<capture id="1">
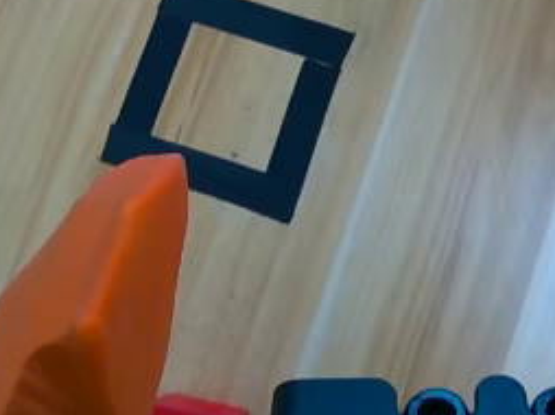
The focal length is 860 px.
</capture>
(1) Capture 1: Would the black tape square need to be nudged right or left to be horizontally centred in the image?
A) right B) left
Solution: A) right
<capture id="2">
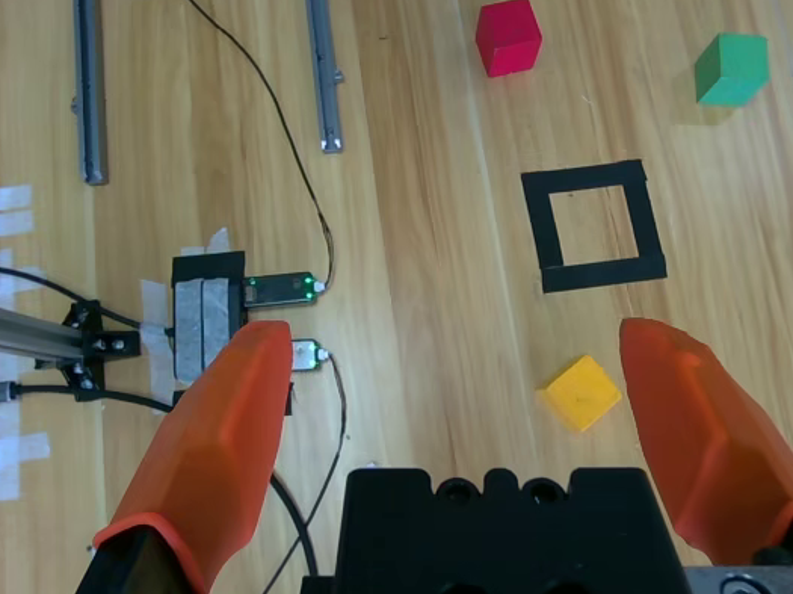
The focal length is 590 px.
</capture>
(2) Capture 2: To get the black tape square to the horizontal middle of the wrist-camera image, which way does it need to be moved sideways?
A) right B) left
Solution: B) left
